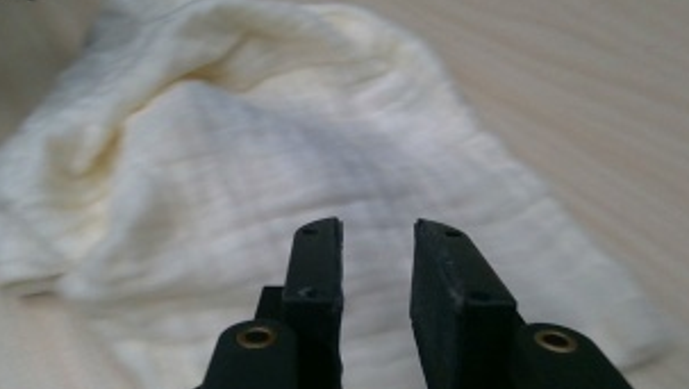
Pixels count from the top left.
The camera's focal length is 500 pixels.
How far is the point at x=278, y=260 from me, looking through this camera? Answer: approximately 0.147 m
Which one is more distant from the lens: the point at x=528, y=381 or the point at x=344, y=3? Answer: the point at x=344, y=3
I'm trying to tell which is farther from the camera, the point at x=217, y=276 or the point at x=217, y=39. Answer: the point at x=217, y=39
